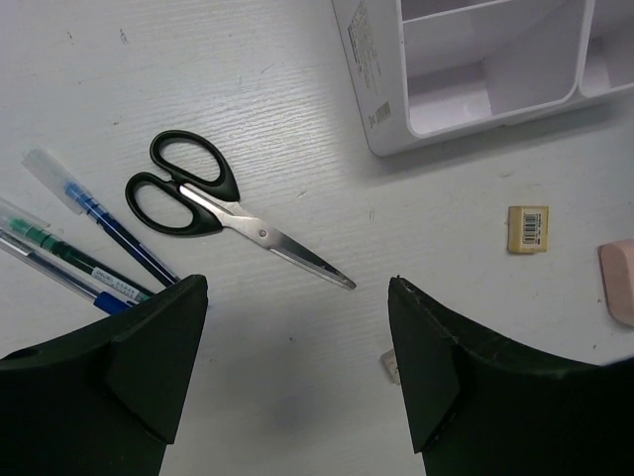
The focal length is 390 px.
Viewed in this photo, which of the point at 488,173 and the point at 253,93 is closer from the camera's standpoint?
the point at 253,93

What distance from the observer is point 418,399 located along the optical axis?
0.106 m

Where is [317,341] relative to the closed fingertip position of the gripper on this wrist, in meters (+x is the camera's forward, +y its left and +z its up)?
(0.114, -0.011, -0.051)

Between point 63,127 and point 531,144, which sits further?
point 531,144

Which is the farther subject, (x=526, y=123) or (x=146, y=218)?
(x=526, y=123)

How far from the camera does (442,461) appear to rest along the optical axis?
88 mm

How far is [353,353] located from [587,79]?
0.839 feet

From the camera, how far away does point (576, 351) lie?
0.948 feet

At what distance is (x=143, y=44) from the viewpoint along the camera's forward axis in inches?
9.42

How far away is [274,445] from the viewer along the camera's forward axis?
0.264 metres

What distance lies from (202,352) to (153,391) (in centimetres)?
16.0

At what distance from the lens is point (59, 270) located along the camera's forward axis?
23.9 cm

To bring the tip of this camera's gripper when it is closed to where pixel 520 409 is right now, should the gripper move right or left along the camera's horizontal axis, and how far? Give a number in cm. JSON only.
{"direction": "right", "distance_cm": 3.5}

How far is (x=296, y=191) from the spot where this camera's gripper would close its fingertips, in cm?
11.8

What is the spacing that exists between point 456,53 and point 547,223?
13.2 centimetres

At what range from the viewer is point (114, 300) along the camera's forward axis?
242 mm

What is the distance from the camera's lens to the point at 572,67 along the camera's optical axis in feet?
0.645

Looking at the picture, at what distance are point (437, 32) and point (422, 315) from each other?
5.88 inches

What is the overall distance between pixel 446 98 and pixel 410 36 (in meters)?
0.092

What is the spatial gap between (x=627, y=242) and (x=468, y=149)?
5.19 inches

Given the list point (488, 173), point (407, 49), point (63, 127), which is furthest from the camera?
point (488, 173)

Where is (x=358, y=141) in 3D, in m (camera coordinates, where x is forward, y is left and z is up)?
(0.260, -0.032, 0.067)

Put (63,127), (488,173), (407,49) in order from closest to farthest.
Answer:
(407,49)
(63,127)
(488,173)

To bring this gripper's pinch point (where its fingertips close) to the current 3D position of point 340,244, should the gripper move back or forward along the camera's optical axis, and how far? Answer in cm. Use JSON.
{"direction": "forward", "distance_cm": 11.2}

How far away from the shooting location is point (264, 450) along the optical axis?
0.864 ft

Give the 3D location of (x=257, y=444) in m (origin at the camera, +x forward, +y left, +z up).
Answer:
(0.262, 0.036, -0.138)

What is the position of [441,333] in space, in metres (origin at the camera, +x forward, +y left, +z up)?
(0.089, -0.030, -0.021)
